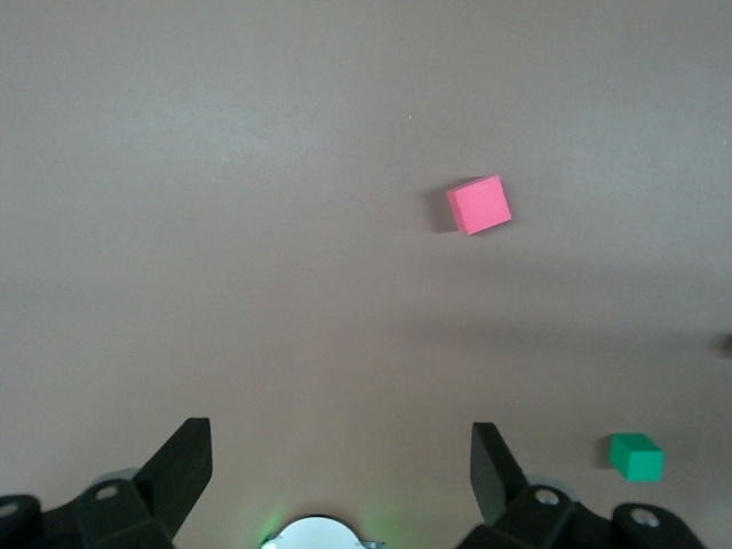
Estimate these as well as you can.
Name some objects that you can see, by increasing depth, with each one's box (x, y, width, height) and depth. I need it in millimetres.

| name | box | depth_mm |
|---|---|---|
| pink cube | [447, 175, 64, 59] | 563 |
| green cube | [610, 433, 55, 49] | 649 |

